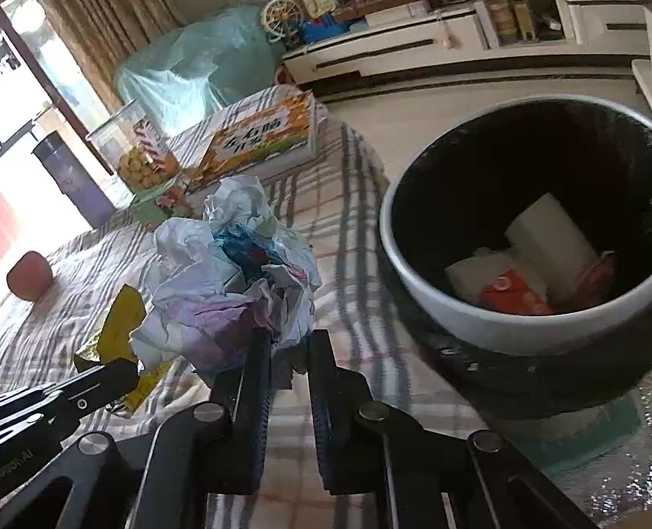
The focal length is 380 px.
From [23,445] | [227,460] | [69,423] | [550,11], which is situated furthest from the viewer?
[550,11]

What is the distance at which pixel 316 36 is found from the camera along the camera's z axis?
177.2 centimetres

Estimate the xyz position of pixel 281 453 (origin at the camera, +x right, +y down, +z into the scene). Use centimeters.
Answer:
(-2.0, 9.6, 17.4)

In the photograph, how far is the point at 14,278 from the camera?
0.478 m

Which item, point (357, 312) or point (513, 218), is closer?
point (357, 312)

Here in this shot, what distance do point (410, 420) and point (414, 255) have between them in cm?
16.1

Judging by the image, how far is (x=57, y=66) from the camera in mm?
1956

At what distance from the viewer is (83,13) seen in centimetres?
175.1

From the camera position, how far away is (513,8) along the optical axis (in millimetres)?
1151

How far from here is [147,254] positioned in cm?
40.4

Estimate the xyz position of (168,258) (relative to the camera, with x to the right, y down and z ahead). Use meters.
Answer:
(-0.054, -0.001, 0.121)

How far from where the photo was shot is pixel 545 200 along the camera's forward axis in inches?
10.42

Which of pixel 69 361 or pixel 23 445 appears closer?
pixel 23 445

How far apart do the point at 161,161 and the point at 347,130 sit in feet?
0.967

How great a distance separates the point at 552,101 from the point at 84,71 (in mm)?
2719

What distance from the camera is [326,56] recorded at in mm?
1756

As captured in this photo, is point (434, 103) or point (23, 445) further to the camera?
point (434, 103)

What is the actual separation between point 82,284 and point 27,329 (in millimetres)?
127

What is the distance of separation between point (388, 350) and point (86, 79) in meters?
2.729

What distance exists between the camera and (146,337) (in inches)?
4.38

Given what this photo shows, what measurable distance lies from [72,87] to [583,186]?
116.98 inches

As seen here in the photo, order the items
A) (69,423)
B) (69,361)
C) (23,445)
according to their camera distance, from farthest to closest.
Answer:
(69,361), (69,423), (23,445)

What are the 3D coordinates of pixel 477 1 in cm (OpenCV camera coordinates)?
(66.8, -106.3, 118.8)
